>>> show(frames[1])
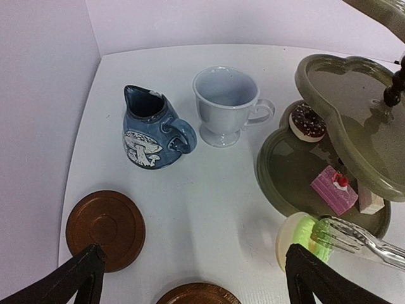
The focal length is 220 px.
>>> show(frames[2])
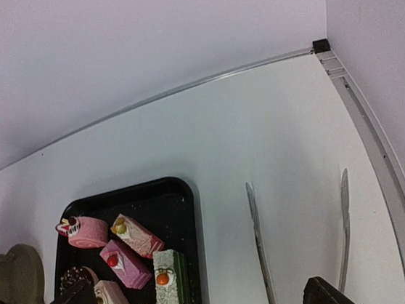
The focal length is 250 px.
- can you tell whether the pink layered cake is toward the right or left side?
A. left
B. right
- A
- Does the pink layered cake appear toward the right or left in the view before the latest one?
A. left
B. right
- B
